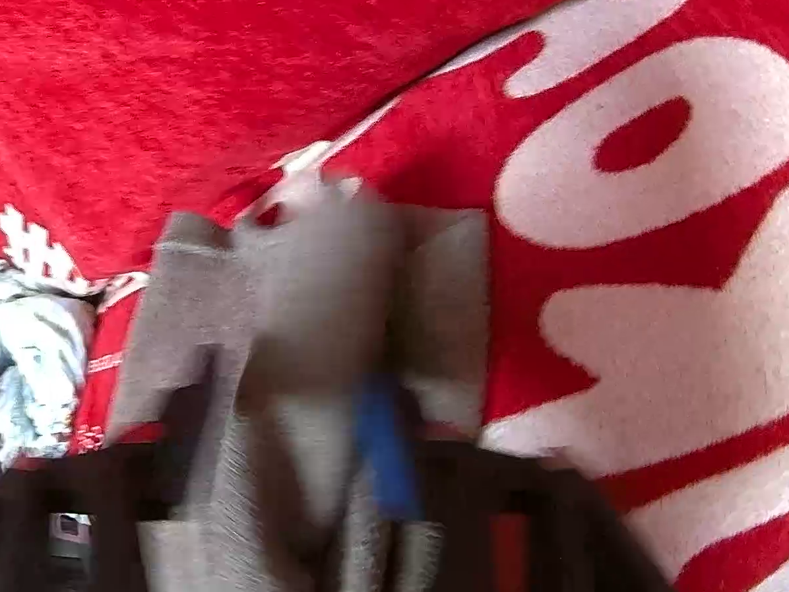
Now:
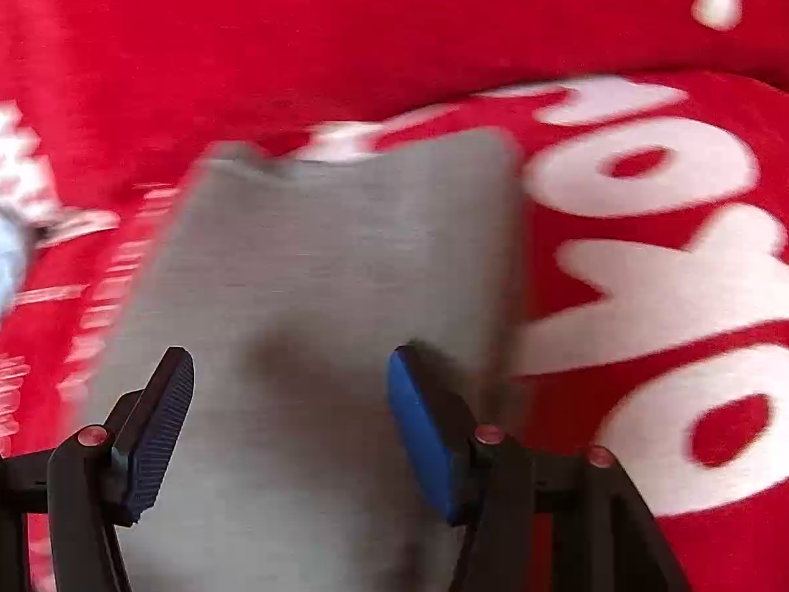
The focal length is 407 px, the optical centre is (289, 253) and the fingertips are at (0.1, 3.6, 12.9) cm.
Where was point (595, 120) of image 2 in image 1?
[576, 74]
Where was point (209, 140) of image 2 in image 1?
[170, 212]
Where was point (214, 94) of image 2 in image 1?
[151, 174]
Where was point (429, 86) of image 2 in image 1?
[361, 89]
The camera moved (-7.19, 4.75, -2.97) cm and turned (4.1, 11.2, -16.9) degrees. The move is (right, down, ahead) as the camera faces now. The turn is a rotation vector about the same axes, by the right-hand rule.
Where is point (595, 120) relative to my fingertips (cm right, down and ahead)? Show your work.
Same point in image 1: (576, 74)
Lens distortion: too large to triangulate
Estimated depth: about 17.4 cm
Right of the camera: about 17.5 cm
Down from the camera: about -7.6 cm
From the fingertips = (right, down, depth) - fingertips = (17.5, -7.6, 17.4) - (0.1, 3.6, 12.9) = (17.4, -11.2, 4.5) cm
Is that point where the fingertips would close? no
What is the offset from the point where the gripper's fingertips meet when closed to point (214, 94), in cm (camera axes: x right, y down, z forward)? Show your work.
Same point in image 1: (151, 174)
Lens distortion: small
Without the rotation = (151, 174) rotated by (-4.1, -11.2, 16.9) degrees = (87, 147)
Disparity in x = 87 - 214 = -127 px
Pixels from centre = 87 - 289 = -202 px
Depth = (focal length * move right - pixels from centre * move ahead) / disparity = (407 * (-7.19) - (-202) * (-2.97)) / (-127) = (-2926.33 - 599.94) / (-127) = -3526.27 / (-127) = 27.8 cm
Right of the camera: about -5.5 cm
Down from the camera: about -11.6 cm
From the fingertips = (right, down, depth) - fingertips = (-5.5, -11.6, 27.8) - (0.1, 3.6, 12.9) = (-5.6, -15.2, 14.9) cm
Is that point where the fingertips would close? no
